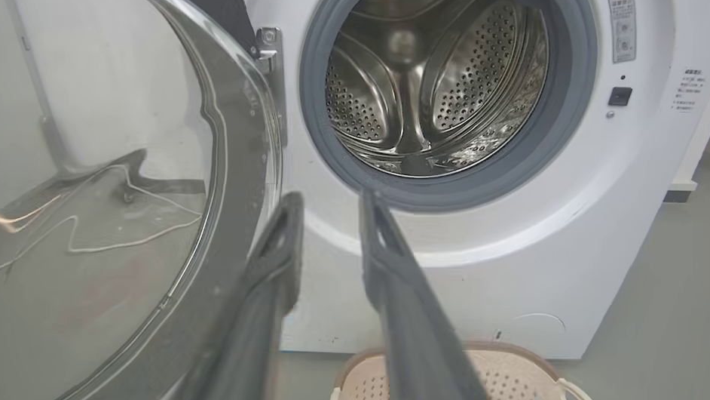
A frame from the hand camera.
How much larger is the depth of the spot at (417, 23) than that of the spot at (449, 274)?
A) 2.5 cm
B) 9.5 cm
C) 4.9 cm
D) 18.5 cm
Answer:
D) 18.5 cm
Measure the spot at (516, 281) to the spot at (449, 274), straight line.
A) 5.6 cm
B) 10.1 cm
Answer:
B) 10.1 cm
What is the depth value of the spot at (629, 354)?
A) 70.6 cm
B) 29.4 cm
C) 45.5 cm
D) 18.9 cm
Answer:
A) 70.6 cm
Give the 3D distance separating the spot at (677, 336) and the spot at (629, 354).
A) 8.5 cm
B) 13.4 cm
C) 32.7 cm
D) 20.9 cm
Answer:
B) 13.4 cm
Give the depth of the spot at (679, 332) relative to the camera.
A) 74.9 cm
B) 122.0 cm
Answer:
A) 74.9 cm
From where this photo was taken, how far away is the spot at (677, 336)?
A) 74.3 cm
B) 118.5 cm
Answer:
A) 74.3 cm
closest to cam between the spot at (516, 281) and the spot at (246, 22)?
A) the spot at (246, 22)
B) the spot at (516, 281)
Answer:
A) the spot at (246, 22)
